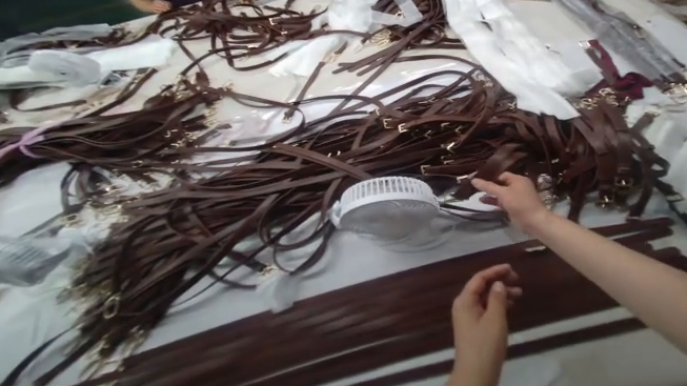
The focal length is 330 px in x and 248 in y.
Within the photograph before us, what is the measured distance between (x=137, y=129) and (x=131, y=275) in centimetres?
50.2

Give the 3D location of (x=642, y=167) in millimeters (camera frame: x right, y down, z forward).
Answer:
(509, -42, 481)

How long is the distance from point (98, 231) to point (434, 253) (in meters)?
0.83

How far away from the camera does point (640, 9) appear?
0.66m

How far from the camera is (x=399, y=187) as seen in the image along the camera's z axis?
59.2cm

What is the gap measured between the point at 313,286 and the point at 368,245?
14.3 centimetres

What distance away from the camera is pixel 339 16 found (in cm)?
105.8

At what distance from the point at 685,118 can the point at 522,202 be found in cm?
53.1

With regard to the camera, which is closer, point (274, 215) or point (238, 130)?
point (274, 215)

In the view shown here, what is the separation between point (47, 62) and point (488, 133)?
5.043 feet

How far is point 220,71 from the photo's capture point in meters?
1.23

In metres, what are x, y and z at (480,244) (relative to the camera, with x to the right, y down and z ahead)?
(0.266, 0.132, 0.655)

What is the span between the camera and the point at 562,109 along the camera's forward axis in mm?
582

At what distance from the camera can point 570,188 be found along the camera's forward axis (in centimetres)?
57.2

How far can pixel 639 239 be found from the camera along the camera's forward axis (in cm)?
53.8

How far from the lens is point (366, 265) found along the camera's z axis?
73.9cm

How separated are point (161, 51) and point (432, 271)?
1542 mm

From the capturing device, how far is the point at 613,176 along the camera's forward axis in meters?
0.51

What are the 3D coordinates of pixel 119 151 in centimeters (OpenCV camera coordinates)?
(-60.0, -17.2, 108.7)
